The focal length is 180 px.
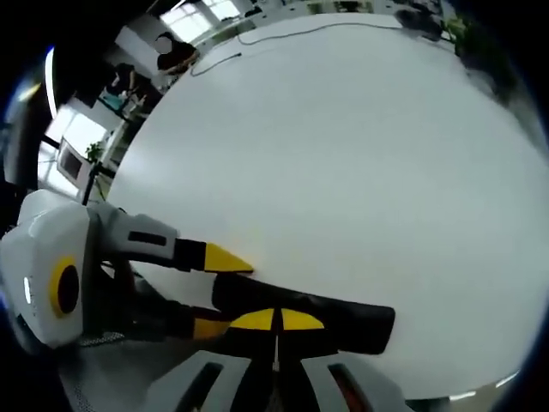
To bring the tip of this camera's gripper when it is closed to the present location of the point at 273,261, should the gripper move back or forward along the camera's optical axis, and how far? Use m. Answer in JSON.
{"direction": "forward", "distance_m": 0.024}

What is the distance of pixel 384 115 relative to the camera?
147mm

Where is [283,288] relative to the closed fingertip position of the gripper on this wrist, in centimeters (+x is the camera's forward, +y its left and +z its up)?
(0.5, 0.5, 0.4)

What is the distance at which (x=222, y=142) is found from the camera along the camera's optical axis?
0.230 meters

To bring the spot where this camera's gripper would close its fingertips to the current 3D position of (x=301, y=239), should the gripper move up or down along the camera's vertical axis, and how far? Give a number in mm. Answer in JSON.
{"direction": "up", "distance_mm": 41}

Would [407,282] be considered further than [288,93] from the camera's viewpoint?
No

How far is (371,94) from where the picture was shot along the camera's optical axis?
160 millimetres

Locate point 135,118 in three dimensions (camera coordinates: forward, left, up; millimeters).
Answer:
(1291, 1533, 1133)

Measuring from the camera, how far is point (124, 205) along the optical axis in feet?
1.126

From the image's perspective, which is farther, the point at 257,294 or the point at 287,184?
the point at 287,184

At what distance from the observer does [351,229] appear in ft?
0.439

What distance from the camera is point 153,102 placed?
4.651ft

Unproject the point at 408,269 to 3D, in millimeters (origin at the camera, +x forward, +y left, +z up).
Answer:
(106, -100, -36)

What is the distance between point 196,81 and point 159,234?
600 mm

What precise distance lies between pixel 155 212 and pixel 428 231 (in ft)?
1.159

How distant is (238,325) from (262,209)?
0.112 m

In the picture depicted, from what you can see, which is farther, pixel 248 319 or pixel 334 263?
pixel 334 263

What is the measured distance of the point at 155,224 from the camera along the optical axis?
3.96 inches

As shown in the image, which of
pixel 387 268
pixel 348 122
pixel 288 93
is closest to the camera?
pixel 387 268

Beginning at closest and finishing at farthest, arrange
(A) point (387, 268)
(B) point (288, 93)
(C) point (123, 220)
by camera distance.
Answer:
(C) point (123, 220)
(A) point (387, 268)
(B) point (288, 93)

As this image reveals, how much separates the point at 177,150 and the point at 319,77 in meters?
0.276

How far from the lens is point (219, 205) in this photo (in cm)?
19.5

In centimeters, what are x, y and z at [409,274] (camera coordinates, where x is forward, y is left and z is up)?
(10.5, -10.0, -3.9)

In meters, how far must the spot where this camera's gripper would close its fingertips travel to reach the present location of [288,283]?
0.015

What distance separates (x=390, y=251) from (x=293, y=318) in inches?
3.40

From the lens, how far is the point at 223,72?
356 millimetres

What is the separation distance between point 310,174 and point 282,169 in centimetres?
3.0
